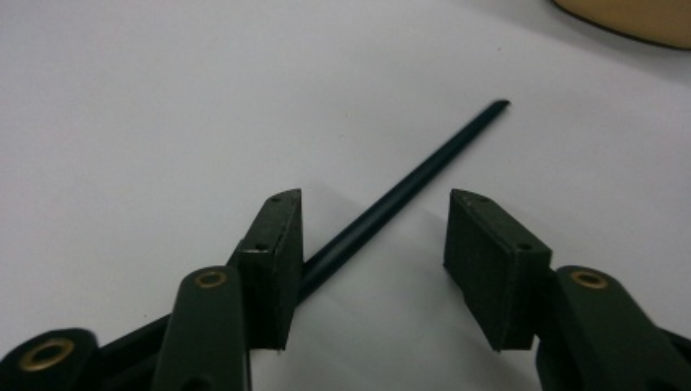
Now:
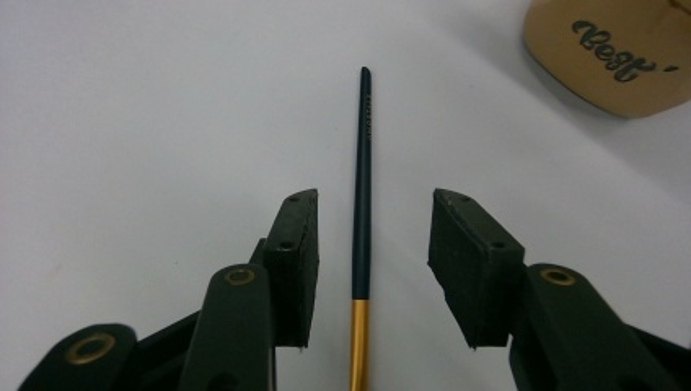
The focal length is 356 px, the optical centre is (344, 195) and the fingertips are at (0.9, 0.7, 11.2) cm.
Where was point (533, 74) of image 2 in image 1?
[568, 26]
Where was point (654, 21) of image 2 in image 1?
out of view
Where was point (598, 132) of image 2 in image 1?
[671, 72]
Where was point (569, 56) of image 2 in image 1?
out of view
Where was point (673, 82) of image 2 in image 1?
out of view
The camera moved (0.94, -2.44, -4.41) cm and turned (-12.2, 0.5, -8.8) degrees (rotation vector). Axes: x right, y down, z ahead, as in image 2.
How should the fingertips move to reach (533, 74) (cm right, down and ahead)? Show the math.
In image 1: (568, 26)
Lens distortion: small
Without the rotation = (568, 26) rotated by (12.2, -0.5, 8.8) degrees = (624, -34)
Disparity in y = -34 − 74 = -108 px
Pixels from centre = -34 − 195 = -229 px
Depth = (focal length × move down − pixels from centre × move ahead) ÷ disparity = (356 × (-2.44) − (-229) × (-4.41)) ÷ (-108) = (-868.64 − 1009.89) ÷ (-108) = -1878.53 ÷ (-108) = 17.4 cm
Right of the camera = (x − centre x) × depth ÷ focal length = (533 − 344) × 17.4 ÷ 356 = 9.2 cm
Down from the camera = (y − centre y) × depth ÷ focal length = (74 − 195) × 17.4 ÷ 356 = -5.9 cm
Offset = (right, down, depth) − fingertips = (9.2, -5.9, 17.4) − (0.9, 0.7, 11.2) = (8.3, -6.6, 6.2) cm
Between the fingers? no
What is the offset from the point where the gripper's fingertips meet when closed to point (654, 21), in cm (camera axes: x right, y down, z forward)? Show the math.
In image 1: out of view, so can't triangulate
Depth by eye ≈ 12.2 cm
Right of the camera = (x − centre x) × depth ÷ focal length = (654 − 344) × 12.2 ÷ 356 = 10.6 cm
Down from the camera = (y − centre y) × depth ÷ focal length = (21 − 195) × 12.2 ÷ 356 = -6.0 cm
Offset = (right, down, depth) − fingertips = (10.6, -6.0, 12.2) − (0.9, 0.7, 11.2) = (9.7, -6.7, 1.0) cm
Between the fingers? no
